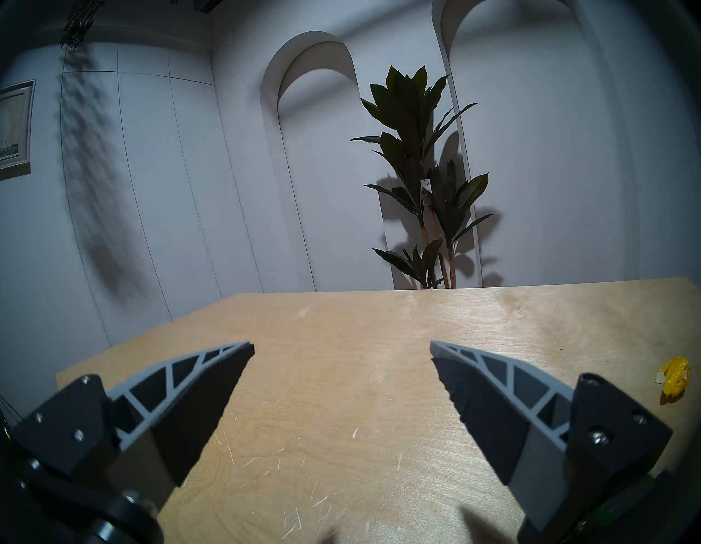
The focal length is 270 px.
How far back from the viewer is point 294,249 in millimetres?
2093

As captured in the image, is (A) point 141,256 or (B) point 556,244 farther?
(A) point 141,256

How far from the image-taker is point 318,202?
2.020 meters

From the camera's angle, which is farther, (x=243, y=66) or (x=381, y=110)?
(x=243, y=66)

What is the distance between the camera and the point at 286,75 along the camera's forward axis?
1865 mm

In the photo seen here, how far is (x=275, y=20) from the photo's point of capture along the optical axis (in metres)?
1.571

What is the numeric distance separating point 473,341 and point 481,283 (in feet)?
4.412

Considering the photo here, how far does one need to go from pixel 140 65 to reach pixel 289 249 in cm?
168.0

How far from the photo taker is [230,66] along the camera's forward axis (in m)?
1.840

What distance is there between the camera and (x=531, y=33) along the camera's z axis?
1046 millimetres

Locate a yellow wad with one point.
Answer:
(675, 377)

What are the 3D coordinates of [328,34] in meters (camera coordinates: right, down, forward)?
(-0.092, -1.446, 1.445)

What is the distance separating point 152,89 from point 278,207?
120.4 centimetres

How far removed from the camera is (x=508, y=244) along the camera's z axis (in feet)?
4.723

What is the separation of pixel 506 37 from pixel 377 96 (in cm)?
87.5

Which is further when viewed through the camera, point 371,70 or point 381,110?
point 371,70

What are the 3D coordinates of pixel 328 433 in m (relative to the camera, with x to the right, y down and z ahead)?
(-0.014, 0.154, 0.239)

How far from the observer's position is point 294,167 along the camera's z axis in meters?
2.055
